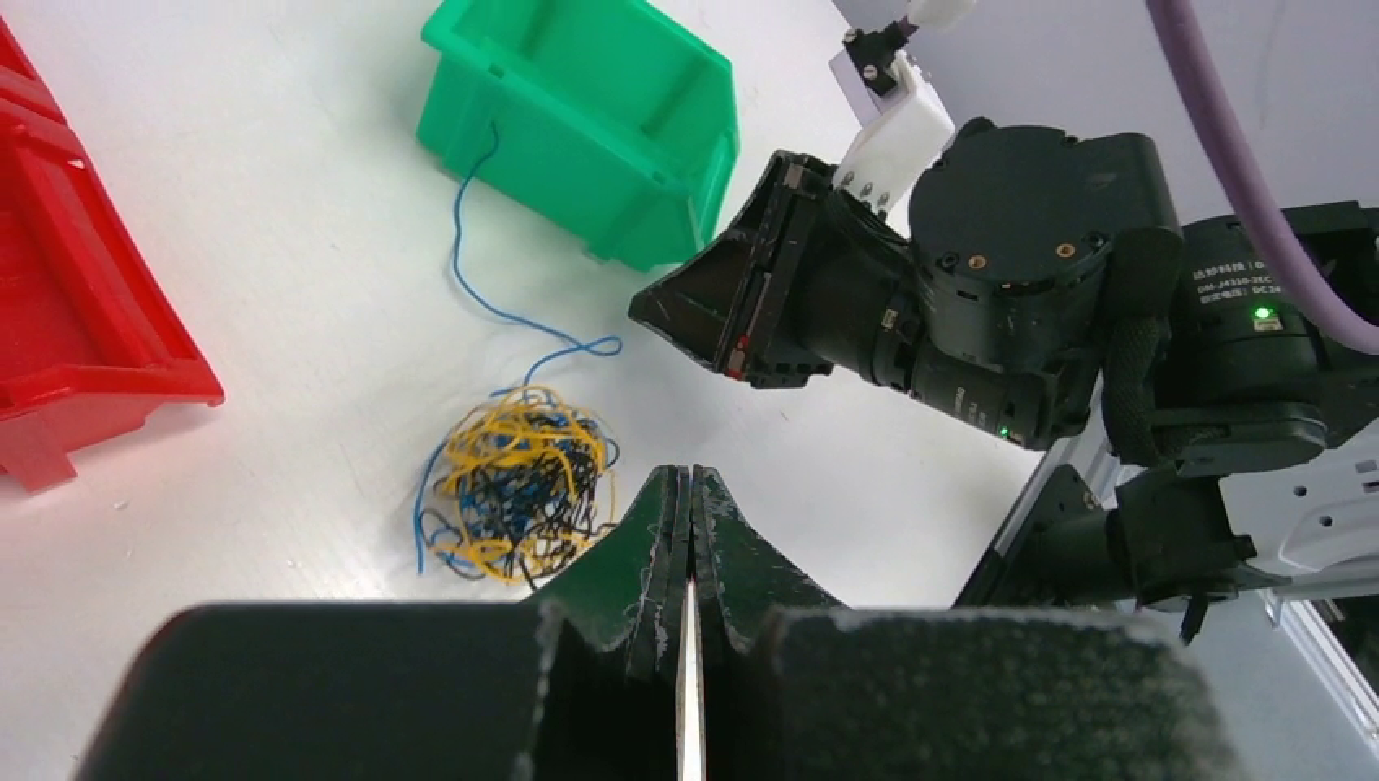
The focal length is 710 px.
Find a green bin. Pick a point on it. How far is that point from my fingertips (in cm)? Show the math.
Where the fingertips would meet: pixel (691, 486), depth: about 14.9 cm
Green bin: pixel (600, 88), depth: about 43.6 cm
Forward = object depth - fingertip depth = 43.6 - 14.9 = 28.7 cm
Right of the fingertips: about -5.9 cm
Down from the fingertips: about -21.1 cm
Straight-line distance = sqrt(forward^2 + right^2 + down^2) = sqrt(28.7^2 + (-5.9)^2 + (-21.1)^2) = 36.1 cm
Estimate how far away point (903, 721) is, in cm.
3.0
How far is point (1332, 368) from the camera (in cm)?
21.5
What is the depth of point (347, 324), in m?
0.32
